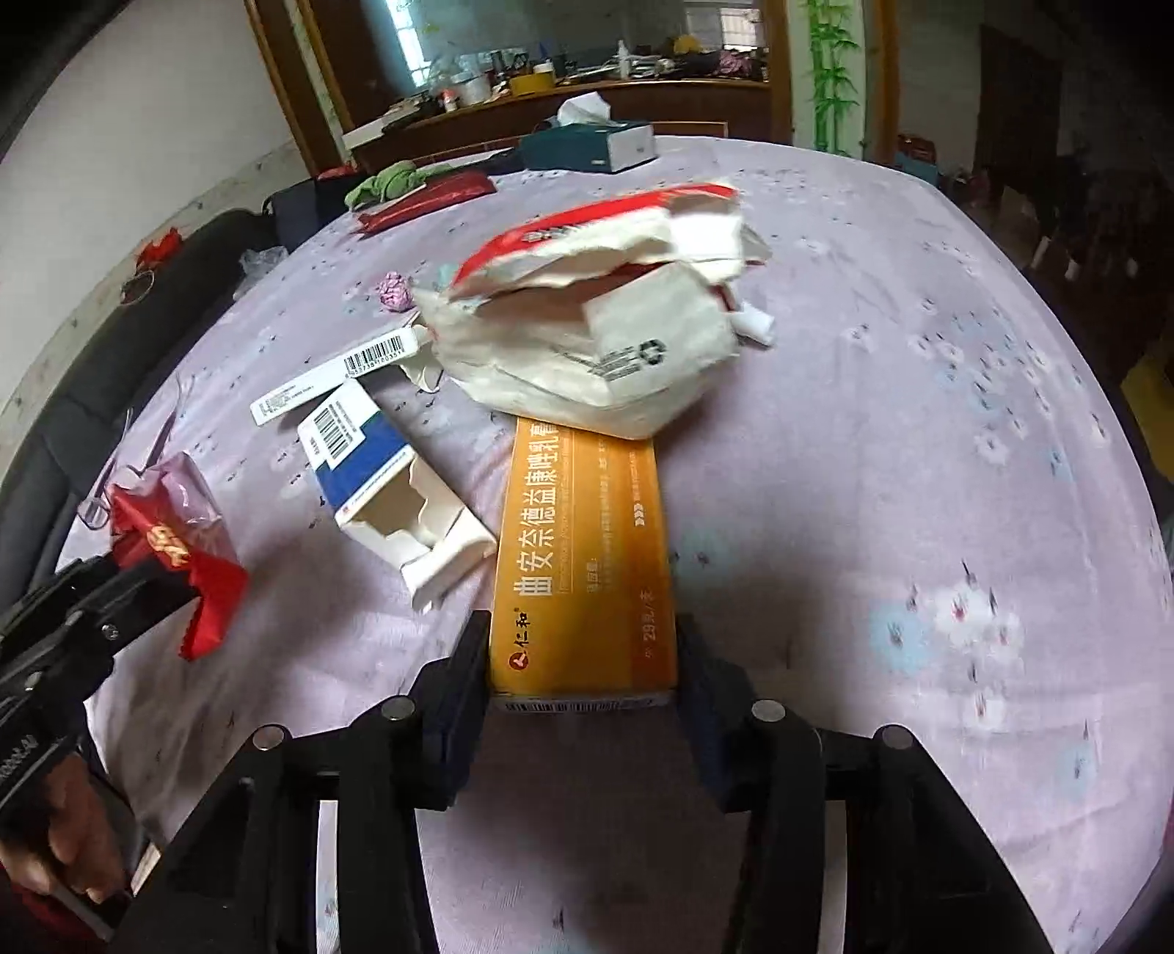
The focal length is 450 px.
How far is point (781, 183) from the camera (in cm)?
33.8
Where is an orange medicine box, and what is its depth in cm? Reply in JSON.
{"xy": [580, 634], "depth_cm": 10.5}
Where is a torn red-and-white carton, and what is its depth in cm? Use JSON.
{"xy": [593, 316], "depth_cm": 10.3}
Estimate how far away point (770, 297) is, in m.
0.215
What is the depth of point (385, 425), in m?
0.147
